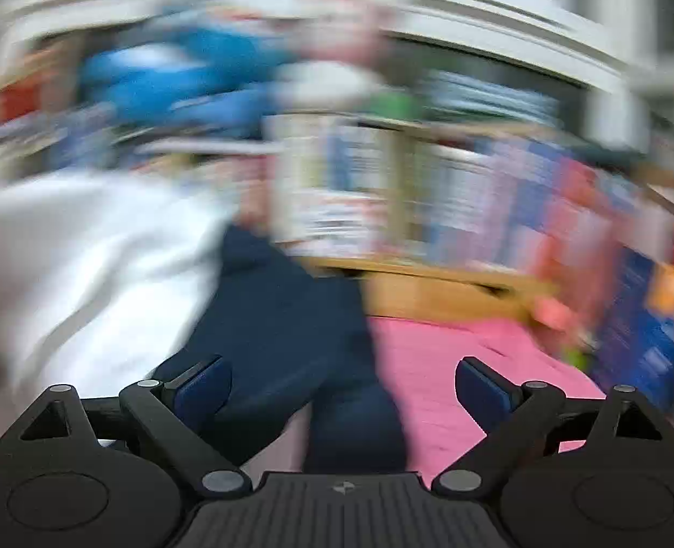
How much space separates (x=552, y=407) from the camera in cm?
7.9

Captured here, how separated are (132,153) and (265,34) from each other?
0.842ft

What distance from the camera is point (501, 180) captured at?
0.535 meters

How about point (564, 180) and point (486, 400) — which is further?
point (564, 180)

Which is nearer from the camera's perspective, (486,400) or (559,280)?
(486,400)

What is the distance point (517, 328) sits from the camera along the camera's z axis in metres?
0.560

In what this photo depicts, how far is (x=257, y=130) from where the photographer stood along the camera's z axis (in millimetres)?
549

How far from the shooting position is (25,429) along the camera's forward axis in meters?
0.062

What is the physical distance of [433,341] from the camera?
1.801ft

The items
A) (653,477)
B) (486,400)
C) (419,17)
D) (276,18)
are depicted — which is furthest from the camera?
(419,17)

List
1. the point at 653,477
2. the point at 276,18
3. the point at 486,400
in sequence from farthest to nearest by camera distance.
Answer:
the point at 276,18 > the point at 486,400 > the point at 653,477

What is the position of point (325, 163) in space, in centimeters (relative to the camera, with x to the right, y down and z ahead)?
(-1.8, -16.1, 57.9)

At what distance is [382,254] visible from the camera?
1.869 ft

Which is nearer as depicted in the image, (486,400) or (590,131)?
(486,400)

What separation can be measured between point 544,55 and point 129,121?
695 millimetres

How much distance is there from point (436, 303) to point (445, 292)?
21mm

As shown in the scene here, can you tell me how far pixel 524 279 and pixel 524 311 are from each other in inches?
1.94

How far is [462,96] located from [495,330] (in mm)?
359

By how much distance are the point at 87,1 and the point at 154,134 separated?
0.447m

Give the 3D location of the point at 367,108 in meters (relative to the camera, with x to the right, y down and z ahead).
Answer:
(0.043, -0.240, 0.558)

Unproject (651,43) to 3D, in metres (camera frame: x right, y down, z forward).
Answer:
(0.634, -0.465, 0.537)

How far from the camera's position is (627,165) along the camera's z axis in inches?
20.30

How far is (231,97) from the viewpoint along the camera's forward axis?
0.527 metres
